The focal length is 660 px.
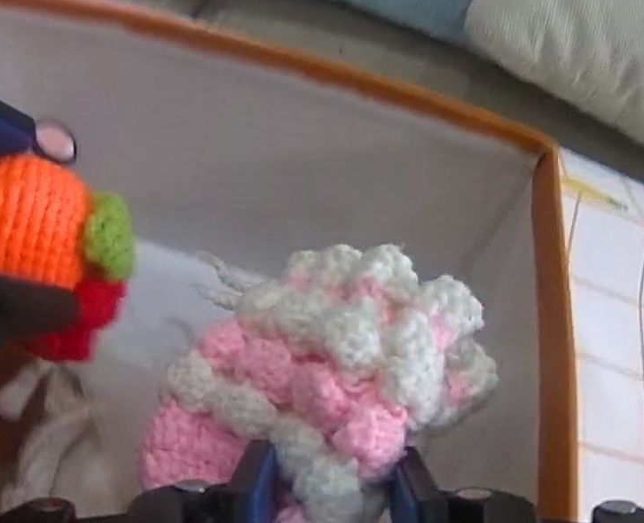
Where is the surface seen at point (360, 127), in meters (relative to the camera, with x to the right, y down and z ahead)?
(0.013, -0.046, 0.225)

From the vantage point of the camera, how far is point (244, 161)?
0.809 ft

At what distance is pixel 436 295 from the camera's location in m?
0.154

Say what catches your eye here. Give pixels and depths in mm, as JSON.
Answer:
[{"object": "orange-rimmed box", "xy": [549, 275], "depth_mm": 182}]

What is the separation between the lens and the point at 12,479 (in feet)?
0.637

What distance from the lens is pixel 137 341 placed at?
262mm

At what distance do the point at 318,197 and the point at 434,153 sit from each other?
0.164 feet

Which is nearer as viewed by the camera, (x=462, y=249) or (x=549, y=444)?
(x=549, y=444)

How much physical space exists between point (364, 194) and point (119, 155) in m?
0.098

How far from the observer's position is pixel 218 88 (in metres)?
0.224

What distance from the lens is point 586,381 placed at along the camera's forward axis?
0.984 ft

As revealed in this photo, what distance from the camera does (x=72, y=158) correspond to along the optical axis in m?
0.259

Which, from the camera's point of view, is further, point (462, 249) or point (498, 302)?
point (462, 249)

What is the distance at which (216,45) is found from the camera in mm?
211

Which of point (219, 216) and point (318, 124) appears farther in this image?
point (219, 216)

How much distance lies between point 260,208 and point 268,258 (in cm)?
2.8

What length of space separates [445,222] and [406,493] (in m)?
0.149

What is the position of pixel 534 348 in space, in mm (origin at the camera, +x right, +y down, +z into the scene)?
(59, 24, 176)
